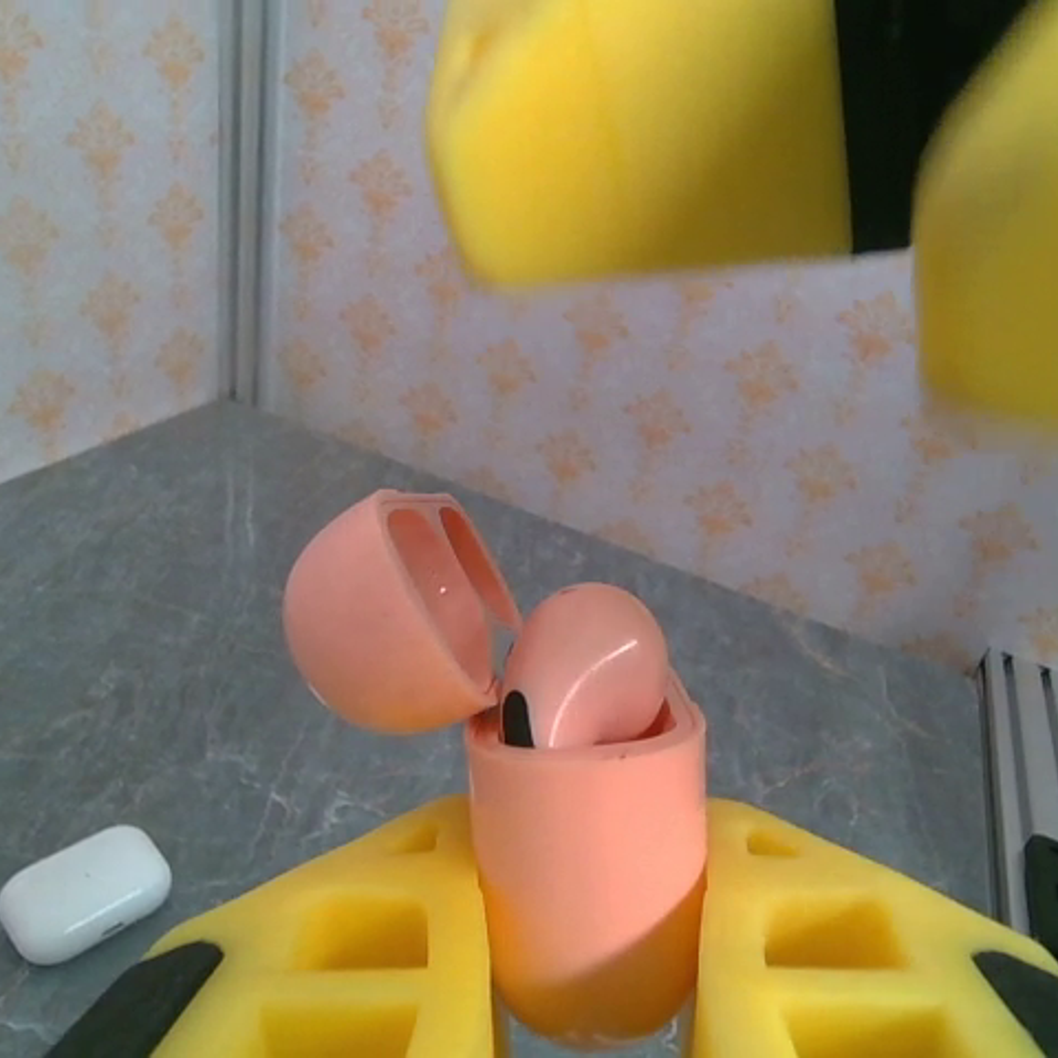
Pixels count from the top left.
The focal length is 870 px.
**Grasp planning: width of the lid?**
1.9 cm

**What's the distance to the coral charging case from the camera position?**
6.7 cm

